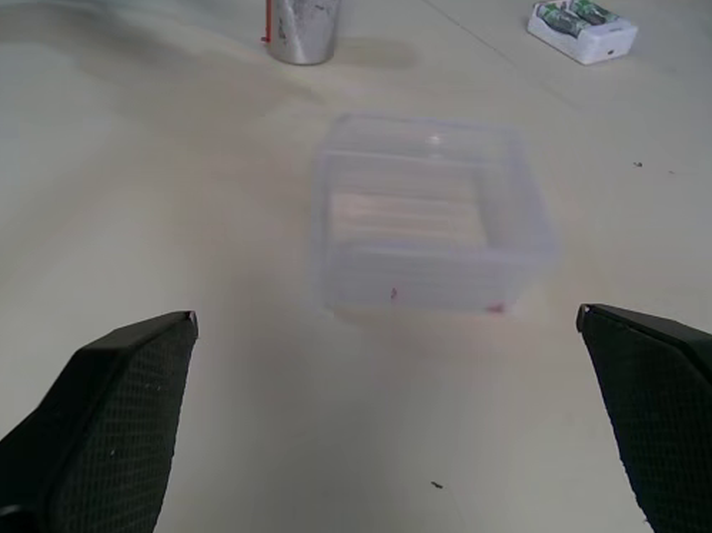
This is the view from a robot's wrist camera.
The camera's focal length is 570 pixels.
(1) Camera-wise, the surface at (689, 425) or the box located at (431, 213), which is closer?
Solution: the surface at (689, 425)
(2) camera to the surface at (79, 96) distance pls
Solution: 34 centimetres
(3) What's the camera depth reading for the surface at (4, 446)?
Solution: 6 centimetres
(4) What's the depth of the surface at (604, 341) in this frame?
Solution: 10 centimetres
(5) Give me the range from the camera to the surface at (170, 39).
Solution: 41 centimetres
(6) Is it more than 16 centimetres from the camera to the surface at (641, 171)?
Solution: yes
